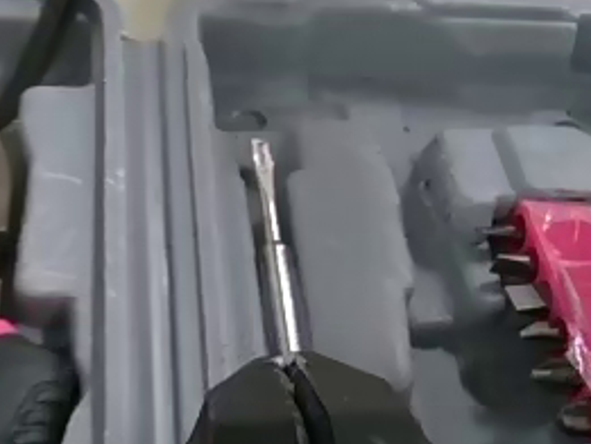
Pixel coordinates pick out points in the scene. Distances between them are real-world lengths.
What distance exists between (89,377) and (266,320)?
0.101ft

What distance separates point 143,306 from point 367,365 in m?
0.036

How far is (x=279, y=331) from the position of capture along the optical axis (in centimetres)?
14.0

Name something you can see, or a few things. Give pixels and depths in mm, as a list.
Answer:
- thin metal driver [272,238]: 153 mm

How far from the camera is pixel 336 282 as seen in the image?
149 mm

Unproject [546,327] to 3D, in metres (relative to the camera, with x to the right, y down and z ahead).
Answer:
(0.041, 0.017, 0.148)

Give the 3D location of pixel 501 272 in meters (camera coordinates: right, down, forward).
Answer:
(0.036, 0.009, 0.158)

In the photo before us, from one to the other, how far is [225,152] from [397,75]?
0.051 meters

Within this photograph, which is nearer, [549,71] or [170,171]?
[170,171]

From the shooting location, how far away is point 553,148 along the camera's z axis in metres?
0.175

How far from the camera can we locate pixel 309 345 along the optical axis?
0.454 feet

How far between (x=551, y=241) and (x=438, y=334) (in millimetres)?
25

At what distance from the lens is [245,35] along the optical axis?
0.190 m

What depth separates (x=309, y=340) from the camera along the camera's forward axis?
0.139 meters

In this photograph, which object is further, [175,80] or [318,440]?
[175,80]

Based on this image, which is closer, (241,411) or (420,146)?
(241,411)

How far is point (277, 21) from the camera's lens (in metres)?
0.191

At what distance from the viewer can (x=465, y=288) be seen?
158 mm
